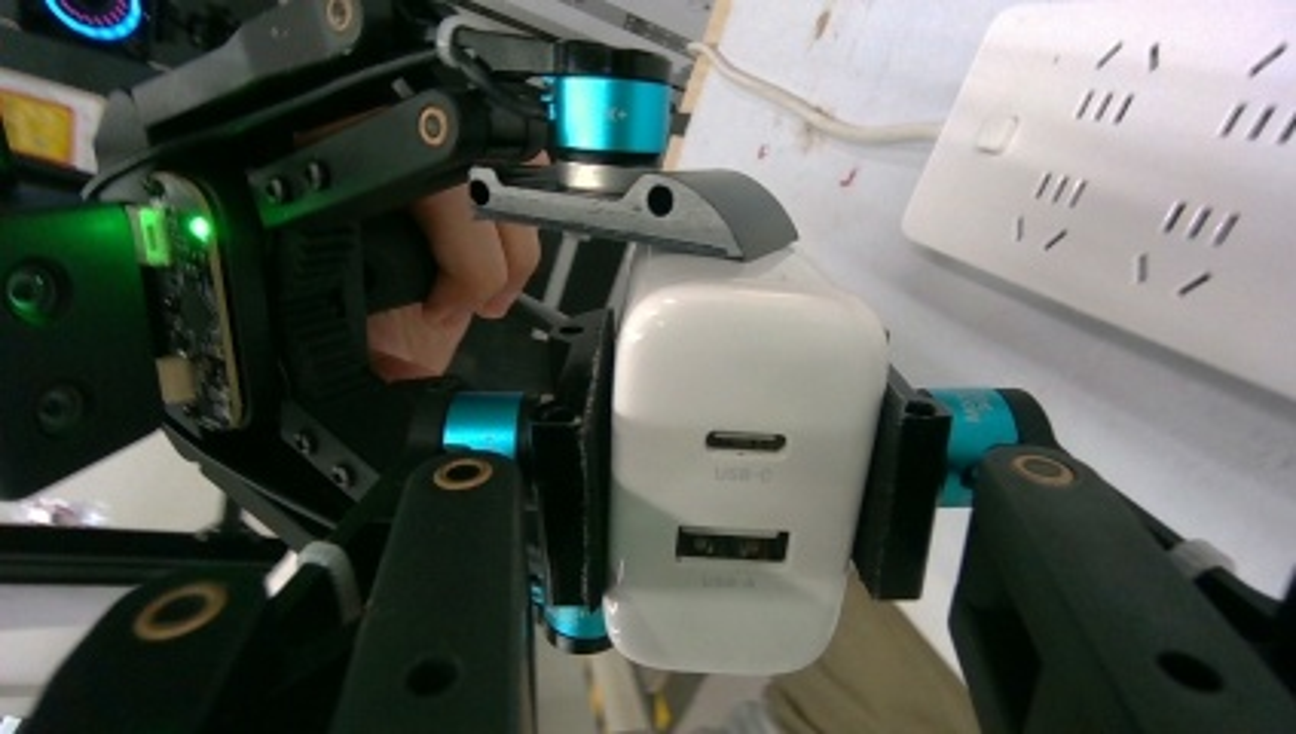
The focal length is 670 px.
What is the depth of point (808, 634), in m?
0.088
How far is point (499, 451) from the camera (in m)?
0.084
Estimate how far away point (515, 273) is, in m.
0.176
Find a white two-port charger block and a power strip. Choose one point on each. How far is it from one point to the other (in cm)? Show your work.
White two-port charger block: pixel (750, 389), depth ≈ 7.9 cm
Power strip: pixel (1108, 181), depth ≈ 18.8 cm
Gap across the image ≈ 13.1 cm
Depth gap = 18.8 - 7.9 = 10.9 cm
Straight-line distance = √(gap across the image² + depth gap²) = √(13.1² + 10.9²) = 17.0 cm
